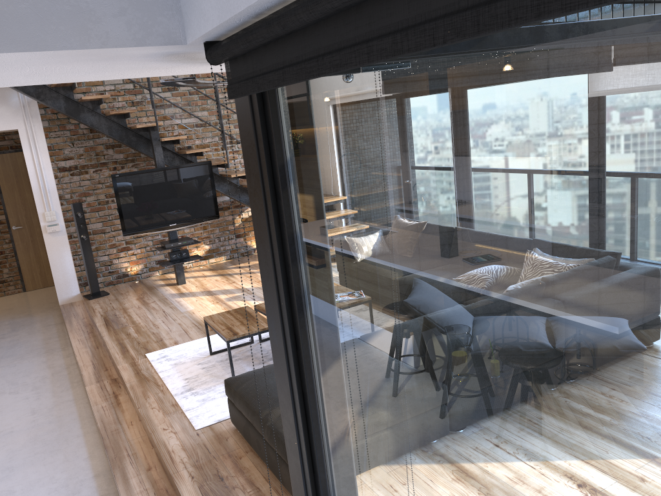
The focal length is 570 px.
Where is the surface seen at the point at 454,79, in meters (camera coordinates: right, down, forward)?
(0.17, -0.24, 0.77)

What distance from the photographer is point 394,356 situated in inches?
41.8

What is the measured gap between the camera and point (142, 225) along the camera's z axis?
6.90 metres

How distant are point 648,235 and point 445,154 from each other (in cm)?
31

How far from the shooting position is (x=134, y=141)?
282 inches

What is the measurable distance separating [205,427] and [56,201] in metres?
4.76

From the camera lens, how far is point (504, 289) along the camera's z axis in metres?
0.77

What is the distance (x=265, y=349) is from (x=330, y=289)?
380 cm

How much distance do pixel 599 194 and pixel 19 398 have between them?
5504 millimetres

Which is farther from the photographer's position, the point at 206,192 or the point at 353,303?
the point at 206,192

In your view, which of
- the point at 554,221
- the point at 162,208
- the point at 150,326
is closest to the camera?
the point at 554,221

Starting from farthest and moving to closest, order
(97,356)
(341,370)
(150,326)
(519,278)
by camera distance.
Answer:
(150,326) > (97,356) > (341,370) > (519,278)

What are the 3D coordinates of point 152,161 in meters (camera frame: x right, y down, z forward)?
(-2.41, -1.28, 7.74)

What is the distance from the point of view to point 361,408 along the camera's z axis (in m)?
1.23

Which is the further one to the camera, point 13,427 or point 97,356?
point 97,356

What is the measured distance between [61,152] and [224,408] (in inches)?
189

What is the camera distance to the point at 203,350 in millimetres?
5064

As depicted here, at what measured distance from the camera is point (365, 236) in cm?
106

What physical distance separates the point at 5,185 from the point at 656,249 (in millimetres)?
9488

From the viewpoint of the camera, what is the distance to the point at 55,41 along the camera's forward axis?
1.09m

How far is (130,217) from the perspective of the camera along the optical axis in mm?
6820

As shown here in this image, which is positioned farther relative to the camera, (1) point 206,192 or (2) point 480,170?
(1) point 206,192

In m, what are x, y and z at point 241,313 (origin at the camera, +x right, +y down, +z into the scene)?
(-0.75, 0.48, 4.83)
